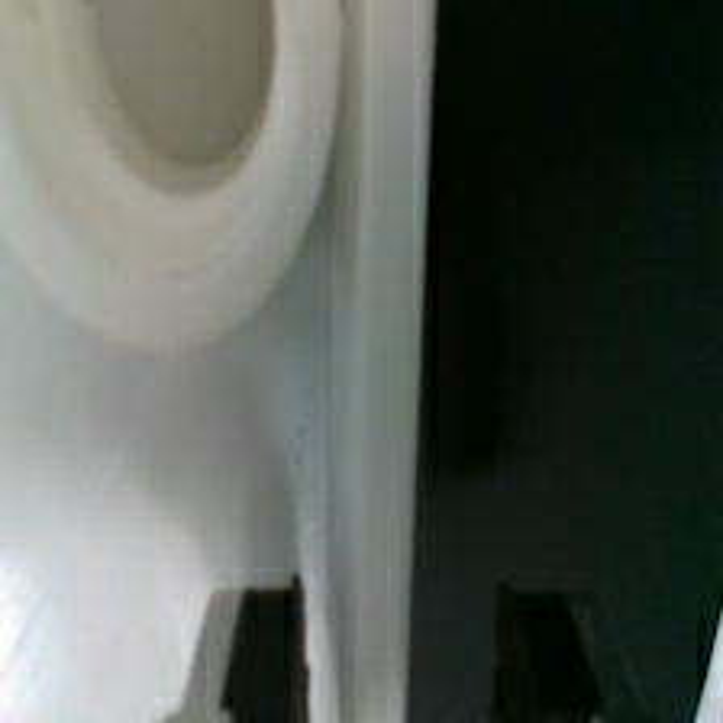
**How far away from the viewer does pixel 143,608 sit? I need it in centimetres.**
8.8 centimetres

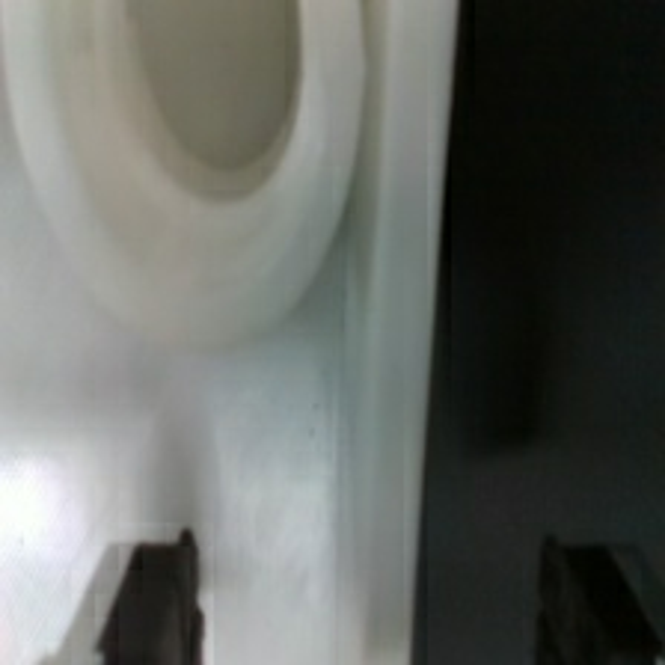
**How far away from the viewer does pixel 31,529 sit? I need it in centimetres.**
9.5 centimetres

